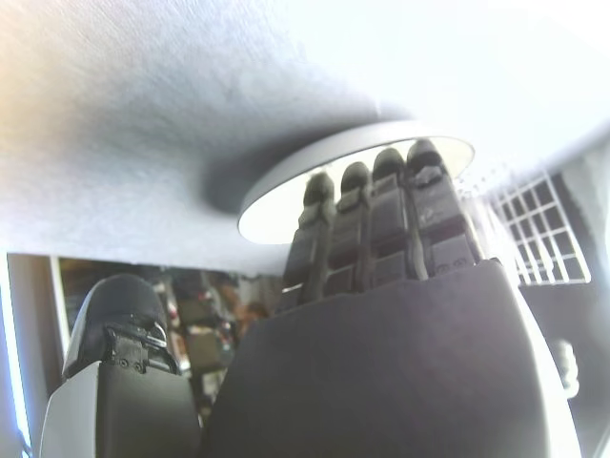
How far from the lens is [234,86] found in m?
0.140

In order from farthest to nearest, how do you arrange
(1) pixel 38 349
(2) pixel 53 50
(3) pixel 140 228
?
(1) pixel 38 349
(3) pixel 140 228
(2) pixel 53 50

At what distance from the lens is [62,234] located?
0.757 ft

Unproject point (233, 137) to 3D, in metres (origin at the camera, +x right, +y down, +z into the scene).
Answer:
(-0.052, -0.059, 0.176)

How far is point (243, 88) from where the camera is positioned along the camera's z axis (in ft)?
0.467

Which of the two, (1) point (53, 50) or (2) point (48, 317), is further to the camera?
(2) point (48, 317)

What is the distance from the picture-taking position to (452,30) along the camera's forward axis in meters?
0.143

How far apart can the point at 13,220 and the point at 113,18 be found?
172mm

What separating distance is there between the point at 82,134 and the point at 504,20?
202mm

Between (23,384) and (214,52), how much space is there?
0.549 m

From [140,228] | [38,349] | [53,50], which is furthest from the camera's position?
[38,349]

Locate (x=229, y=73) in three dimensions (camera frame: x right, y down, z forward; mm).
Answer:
(-41, -71, 132)

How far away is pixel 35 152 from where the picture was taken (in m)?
0.143

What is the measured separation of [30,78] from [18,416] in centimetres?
50.5

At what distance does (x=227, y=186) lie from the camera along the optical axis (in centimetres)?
23.1

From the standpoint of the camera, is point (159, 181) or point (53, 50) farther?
point (159, 181)

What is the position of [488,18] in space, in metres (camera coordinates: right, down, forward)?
(0.074, -0.102, 0.141)

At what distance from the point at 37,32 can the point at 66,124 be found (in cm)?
4.7

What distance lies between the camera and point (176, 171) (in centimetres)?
19.3

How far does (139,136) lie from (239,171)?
0.069 meters

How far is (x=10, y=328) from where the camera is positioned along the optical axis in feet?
1.448

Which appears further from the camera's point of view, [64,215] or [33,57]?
[64,215]

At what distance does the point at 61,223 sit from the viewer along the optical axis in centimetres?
21.5
